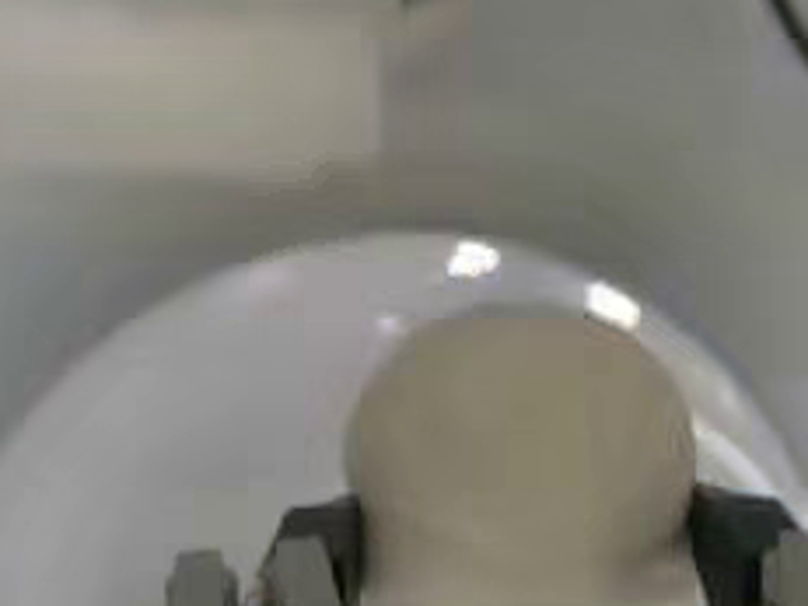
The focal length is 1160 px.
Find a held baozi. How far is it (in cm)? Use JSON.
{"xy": [519, 457], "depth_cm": 22.5}
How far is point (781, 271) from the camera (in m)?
0.437
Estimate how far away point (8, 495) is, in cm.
35.5
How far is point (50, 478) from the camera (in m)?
0.361
